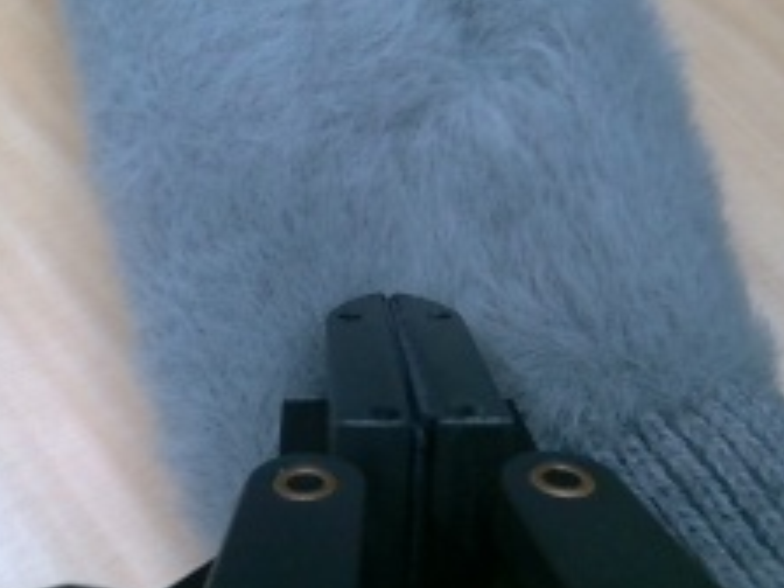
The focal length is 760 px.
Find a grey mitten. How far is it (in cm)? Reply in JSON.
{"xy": [383, 99], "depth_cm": 13.9}
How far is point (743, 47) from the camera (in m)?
0.153
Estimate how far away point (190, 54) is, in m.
0.146
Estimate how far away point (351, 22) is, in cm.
14.6
